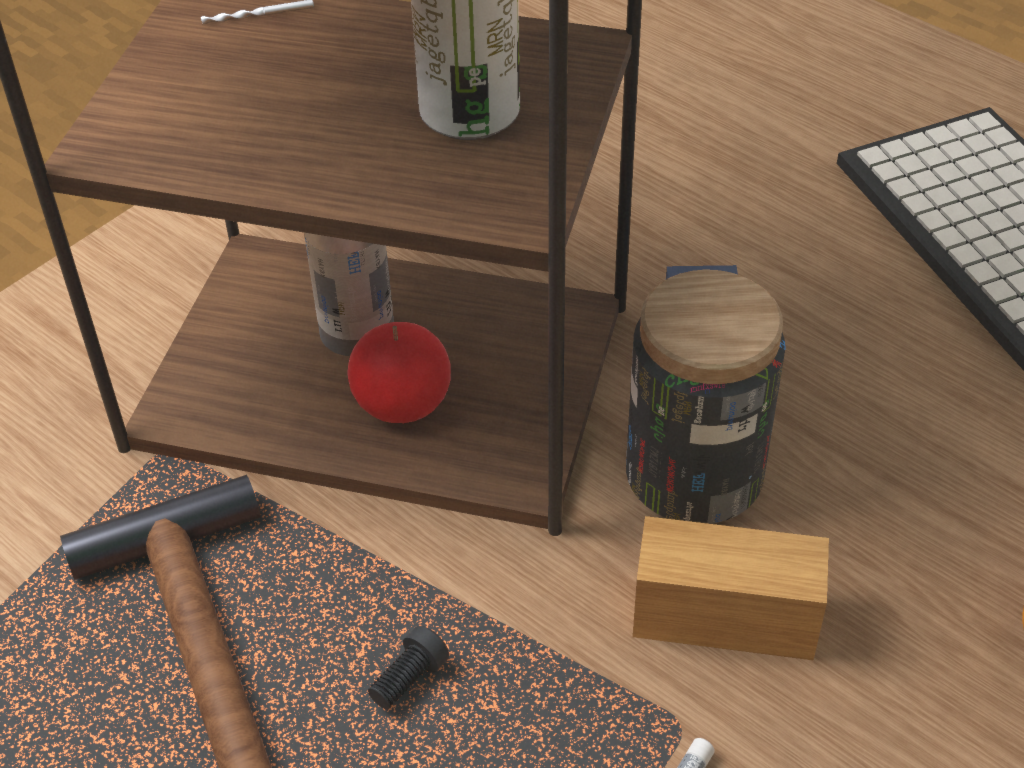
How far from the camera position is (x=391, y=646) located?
0.848 meters

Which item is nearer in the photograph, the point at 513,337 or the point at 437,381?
the point at 437,381

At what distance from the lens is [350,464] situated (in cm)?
92.1

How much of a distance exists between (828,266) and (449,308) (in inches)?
10.27

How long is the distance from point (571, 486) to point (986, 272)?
323 millimetres

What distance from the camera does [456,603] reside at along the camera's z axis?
86.6 centimetres

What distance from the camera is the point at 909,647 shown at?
2.763 ft

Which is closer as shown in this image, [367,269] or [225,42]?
[225,42]

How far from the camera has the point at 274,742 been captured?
809 mm

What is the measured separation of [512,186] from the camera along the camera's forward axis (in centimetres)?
77.4

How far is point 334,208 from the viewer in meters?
0.765

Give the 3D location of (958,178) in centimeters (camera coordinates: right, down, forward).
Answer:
(31.4, -14.4, 108.3)

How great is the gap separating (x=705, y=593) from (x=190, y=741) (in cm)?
28.2

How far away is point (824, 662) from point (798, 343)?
0.241m

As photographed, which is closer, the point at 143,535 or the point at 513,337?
the point at 143,535

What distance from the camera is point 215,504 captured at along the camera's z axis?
0.886m

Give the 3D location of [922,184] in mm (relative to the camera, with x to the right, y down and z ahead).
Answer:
(287, -140, 1078)
